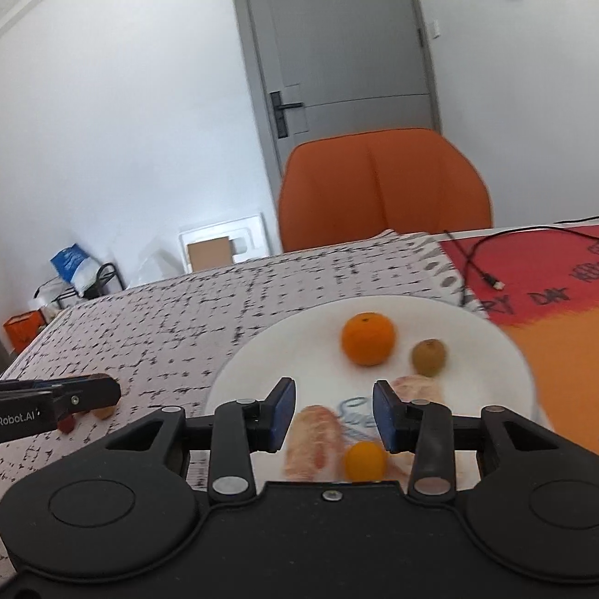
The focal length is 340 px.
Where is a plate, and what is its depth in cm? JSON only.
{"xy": [267, 364], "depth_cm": 25.4}
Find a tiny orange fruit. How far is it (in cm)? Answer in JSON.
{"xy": [364, 460], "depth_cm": 17.0}
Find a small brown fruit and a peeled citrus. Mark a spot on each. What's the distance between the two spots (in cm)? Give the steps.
Small brown fruit: pixel (429, 357), depth ≈ 23.2 cm
Peeled citrus: pixel (312, 440), depth ≈ 18.6 cm
Gap across the image ≈ 8.9 cm
Depth gap = 23.2 - 18.6 = 4.6 cm
Straight-line distance = √(gap across the image² + depth gap²) = √(8.9² + 4.6²) = 10.0 cm
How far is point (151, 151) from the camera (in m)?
1.46
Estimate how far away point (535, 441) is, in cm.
7.0
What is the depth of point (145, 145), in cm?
144.6
